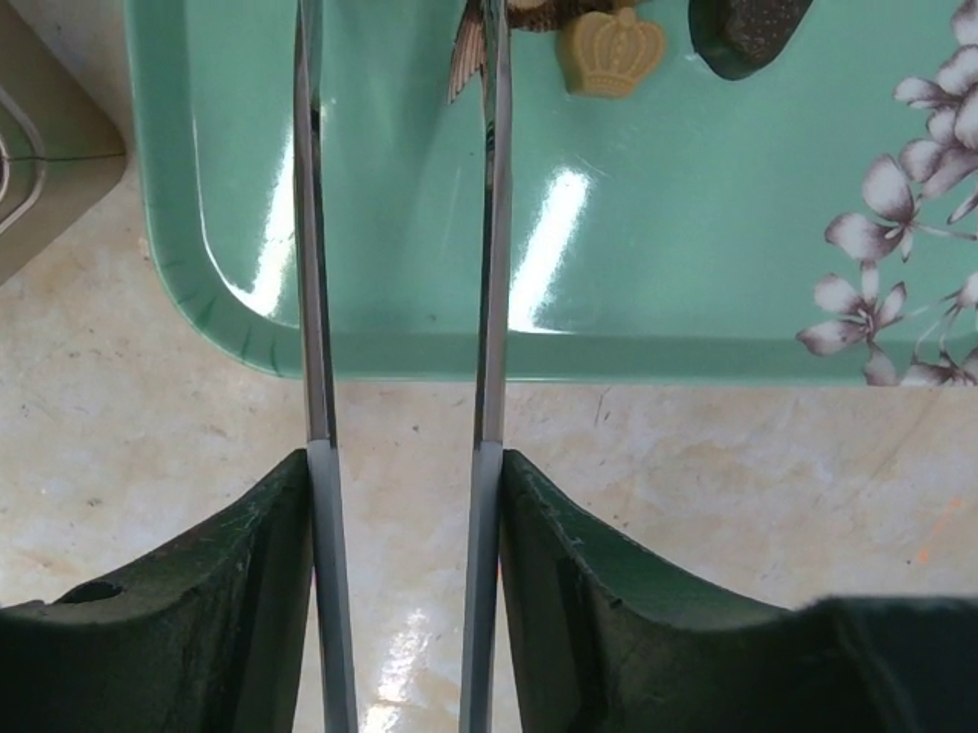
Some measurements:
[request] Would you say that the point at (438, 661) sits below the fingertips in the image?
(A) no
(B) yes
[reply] B
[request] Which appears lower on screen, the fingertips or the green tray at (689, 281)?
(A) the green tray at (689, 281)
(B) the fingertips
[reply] B
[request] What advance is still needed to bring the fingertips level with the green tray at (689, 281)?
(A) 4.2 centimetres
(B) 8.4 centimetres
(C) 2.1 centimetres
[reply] B
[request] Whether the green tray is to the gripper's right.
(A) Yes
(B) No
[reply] A
